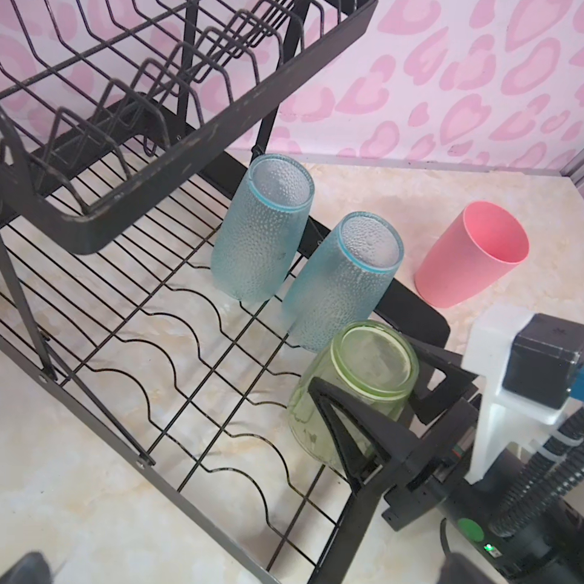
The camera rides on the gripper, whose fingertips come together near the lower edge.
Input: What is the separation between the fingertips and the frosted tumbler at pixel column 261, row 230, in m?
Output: 0.281 m
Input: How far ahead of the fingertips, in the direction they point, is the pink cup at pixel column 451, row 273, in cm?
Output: 37.4 cm
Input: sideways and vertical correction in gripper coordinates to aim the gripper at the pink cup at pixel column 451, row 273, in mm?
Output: 242 mm to the right and 48 mm down
